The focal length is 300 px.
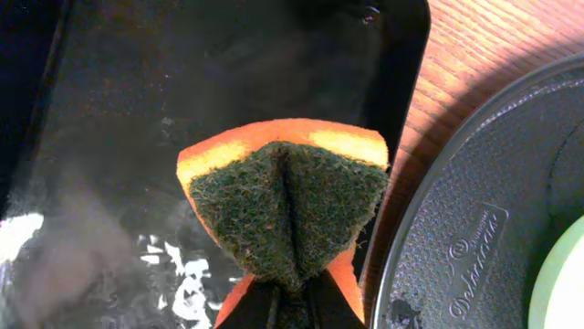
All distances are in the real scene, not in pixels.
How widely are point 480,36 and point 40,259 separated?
11.69 inches

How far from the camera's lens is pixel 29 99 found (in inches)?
5.81

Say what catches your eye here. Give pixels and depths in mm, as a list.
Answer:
- rectangular black tray [182, 111]: 164 mm

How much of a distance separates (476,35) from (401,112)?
87 millimetres

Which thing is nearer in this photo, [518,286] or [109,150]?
[109,150]

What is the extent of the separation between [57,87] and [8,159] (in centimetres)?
4.2

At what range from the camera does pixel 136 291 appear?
16.5 cm

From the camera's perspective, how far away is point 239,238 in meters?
0.074

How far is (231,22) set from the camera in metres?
0.166

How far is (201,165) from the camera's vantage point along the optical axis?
7.4cm

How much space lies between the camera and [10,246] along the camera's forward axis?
15.3 cm

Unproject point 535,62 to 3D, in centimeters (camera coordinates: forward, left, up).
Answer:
(20.7, -17.0, 7.2)

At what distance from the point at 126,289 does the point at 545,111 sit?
0.293 metres

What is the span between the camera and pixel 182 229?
168 mm

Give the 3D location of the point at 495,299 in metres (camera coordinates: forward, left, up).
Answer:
(0.207, -0.142, -0.095)

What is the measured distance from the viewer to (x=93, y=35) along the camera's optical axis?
0.154 metres
